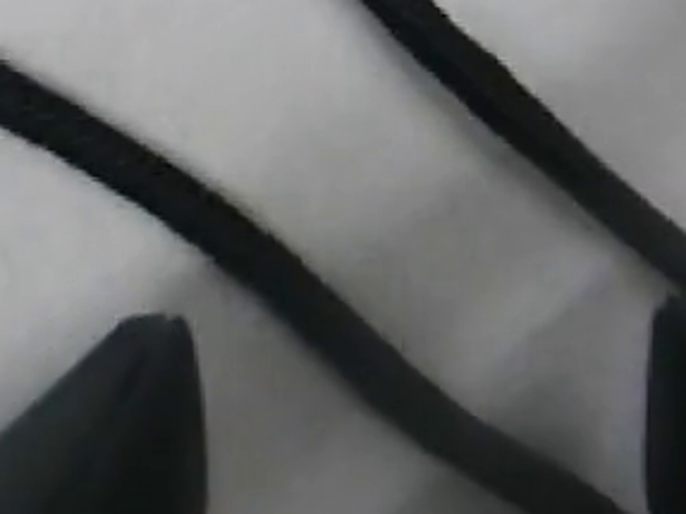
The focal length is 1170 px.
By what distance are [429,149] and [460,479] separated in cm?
3.9

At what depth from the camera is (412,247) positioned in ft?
0.45

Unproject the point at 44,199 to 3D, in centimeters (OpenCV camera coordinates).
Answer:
(-3.4, -0.7, 13.6)

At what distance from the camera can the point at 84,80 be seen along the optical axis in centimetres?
13.4

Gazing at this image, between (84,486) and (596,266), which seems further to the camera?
(596,266)

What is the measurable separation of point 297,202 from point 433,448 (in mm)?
33

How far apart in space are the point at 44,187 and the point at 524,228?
2.18 inches

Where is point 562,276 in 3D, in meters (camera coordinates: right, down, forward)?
(0.026, 0.002, 0.139)

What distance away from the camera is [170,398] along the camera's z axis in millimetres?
110

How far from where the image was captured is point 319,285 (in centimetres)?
13.8

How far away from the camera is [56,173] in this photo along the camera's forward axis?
0.14 meters

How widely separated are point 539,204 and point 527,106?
0.038 feet

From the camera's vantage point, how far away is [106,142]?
13.4 centimetres

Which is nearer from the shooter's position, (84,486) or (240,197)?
(84,486)

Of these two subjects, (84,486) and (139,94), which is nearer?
(84,486)

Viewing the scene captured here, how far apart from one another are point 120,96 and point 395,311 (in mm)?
40

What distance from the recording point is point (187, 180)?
0.445ft

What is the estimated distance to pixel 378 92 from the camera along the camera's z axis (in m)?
0.14

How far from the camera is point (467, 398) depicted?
0.458ft

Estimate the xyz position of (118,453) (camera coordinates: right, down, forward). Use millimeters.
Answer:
(-17, 15, 95)

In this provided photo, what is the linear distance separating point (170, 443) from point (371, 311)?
3.4 centimetres
